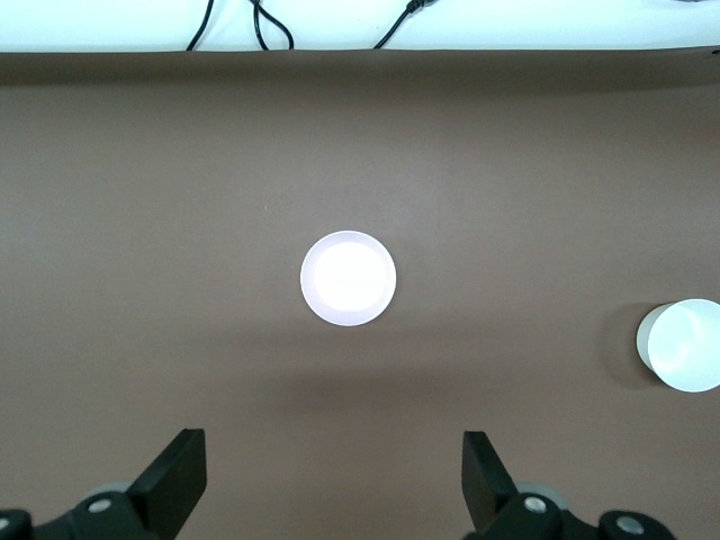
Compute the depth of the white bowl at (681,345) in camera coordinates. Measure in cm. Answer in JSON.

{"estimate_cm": 58.1}

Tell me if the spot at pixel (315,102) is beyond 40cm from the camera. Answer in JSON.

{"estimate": true}

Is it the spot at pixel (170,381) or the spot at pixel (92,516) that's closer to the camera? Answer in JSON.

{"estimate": "spot at pixel (92,516)"}

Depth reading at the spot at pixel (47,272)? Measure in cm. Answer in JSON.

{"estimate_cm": 59.1}

